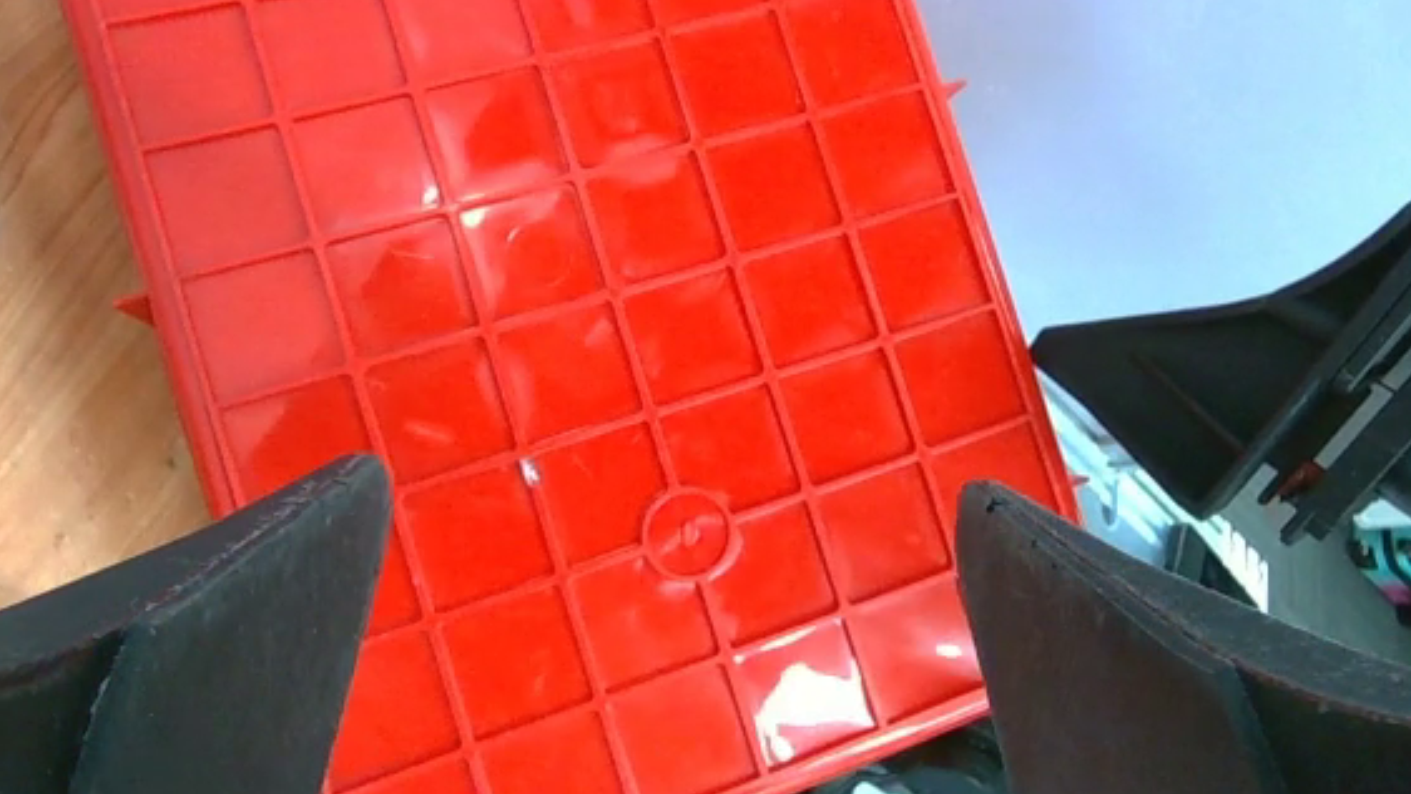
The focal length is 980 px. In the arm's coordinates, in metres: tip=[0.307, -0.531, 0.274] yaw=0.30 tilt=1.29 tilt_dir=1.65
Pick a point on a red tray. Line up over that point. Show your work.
Red tray: pixel (523, 114)
Spot straight below the gripper: (223, 602)
Error right in the image ≈ 0.031 m
Error up in the image ≈ 0.140 m
Image right, in the arm's axes = (cos(yaw), sin(yaw)) = (cos(0.30), sin(0.30)) = (0.955, 0.296)
Image up, in the arm's axes = (-sin(yaw), cos(yaw)) = (-0.296, 0.955)
Move = error right × image right + error up × image up = 0.031 × (0.955, 0.296) + 0.140 × (-0.296, 0.955) = (-0.012, 0.143) m
New position = tip + move = (0.307, -0.531) + (-0.012, 0.143) = (0.295, -0.388) m
Distance to move = √((-0.012)² + 0.143²) = 0.144 m
Already lined up (within 0.02 m)? 0.144 ≥ 0.02, so no
